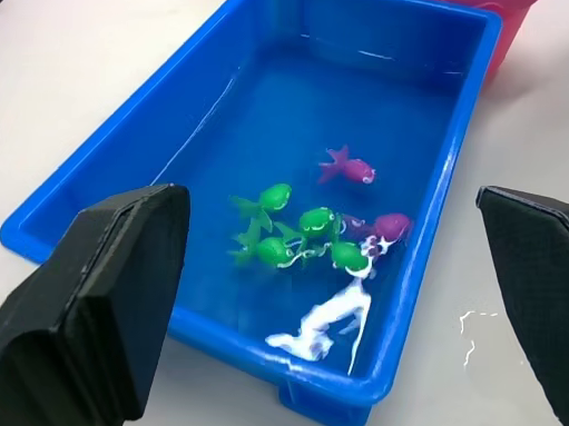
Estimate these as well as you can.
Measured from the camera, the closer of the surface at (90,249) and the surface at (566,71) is the surface at (90,249).
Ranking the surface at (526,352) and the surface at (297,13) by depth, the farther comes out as the surface at (297,13).
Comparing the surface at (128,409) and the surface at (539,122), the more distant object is the surface at (539,122).
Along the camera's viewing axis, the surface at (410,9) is 0.320 meters out.
